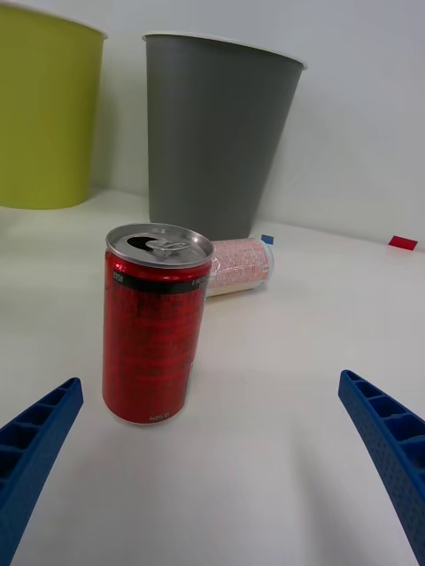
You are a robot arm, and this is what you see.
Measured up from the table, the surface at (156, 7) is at 11.0 inches.
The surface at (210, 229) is 0.7 inches above the table.
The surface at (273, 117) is 6.6 inches above the table.
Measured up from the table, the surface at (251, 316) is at 0.0 inches.
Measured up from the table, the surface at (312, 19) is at 11.7 inches.
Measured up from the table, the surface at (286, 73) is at 8.3 inches.
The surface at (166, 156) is 4.0 inches above the table.
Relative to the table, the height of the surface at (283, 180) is 2.9 inches.
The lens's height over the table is 6.7 inches.
